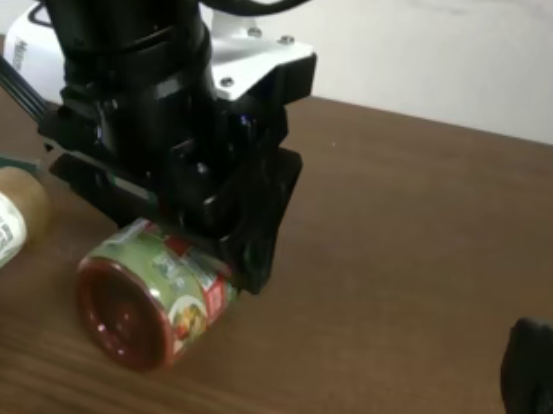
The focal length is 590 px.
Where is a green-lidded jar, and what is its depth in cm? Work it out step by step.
Pixel: (156, 290)
Edge pixels: (101, 246), (196, 341)
Apparent size = √((196 - 101)² + (341 - 246)²) = 134 px
Real size ≈ 6.3 cm
Depth = focal length · real size / apparent size = 590 · 6.3 / 134 = 27.7 cm
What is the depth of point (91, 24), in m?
0.20
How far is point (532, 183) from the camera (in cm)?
50.7
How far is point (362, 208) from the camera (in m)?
0.45
